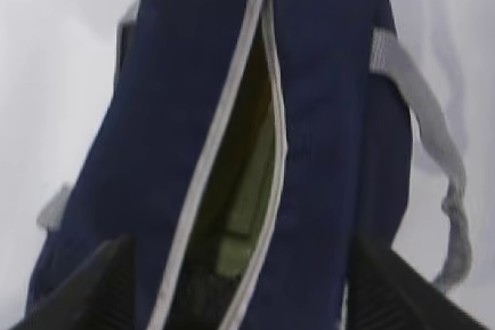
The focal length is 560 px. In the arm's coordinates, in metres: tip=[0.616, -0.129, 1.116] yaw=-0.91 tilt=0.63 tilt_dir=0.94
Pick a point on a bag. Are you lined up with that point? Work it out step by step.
Bag: pixel (203, 118)
Spot straight below the gripper: (288, 265)
Gap right in the image ≈ -0.029 m
Gap up in the image ≈ 0.058 m
Image right, in the arm's axes = (cos(yaw), sin(yaw)) = (cos(-0.91), sin(-0.91)) = (0.614, -0.790)
Image up, in the arm's axes = (-sin(yaw), cos(yaw)) = (0.790, 0.614)
Move = gap right · image right + gap up · image up = -0.029 · (0.614, -0.790) + 0.058 · (0.790, 0.614) = (0.028, 0.059) m
Target = tip + move = (0.616, -0.129) + (0.028, 0.059) = (0.644, -0.070) m
Length of the move = √(0.028² + 0.059²) = 0.065 m
Lined up (within 0.02 m)? 0.065 ≥ 0.02, so no
